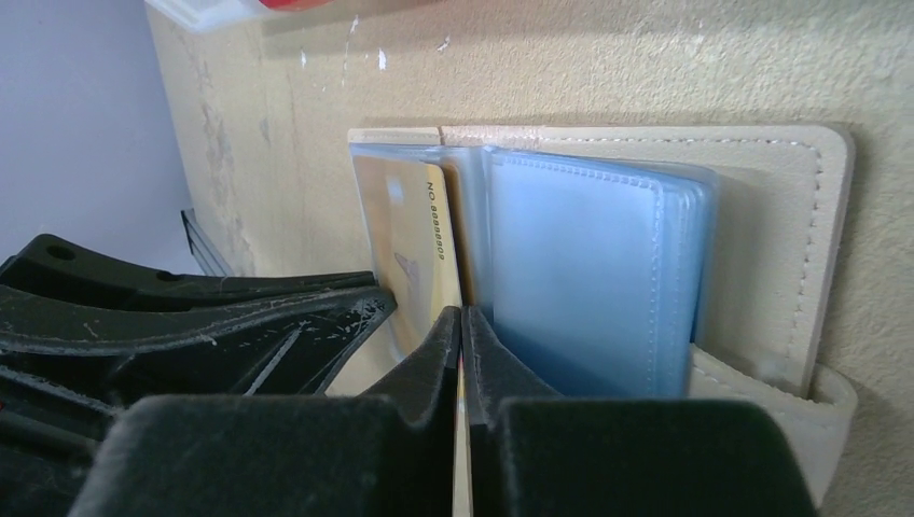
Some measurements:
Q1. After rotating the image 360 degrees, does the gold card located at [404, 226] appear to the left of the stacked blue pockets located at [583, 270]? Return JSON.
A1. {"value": "yes"}

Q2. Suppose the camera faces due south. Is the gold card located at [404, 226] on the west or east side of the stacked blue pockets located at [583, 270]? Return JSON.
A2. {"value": "east"}

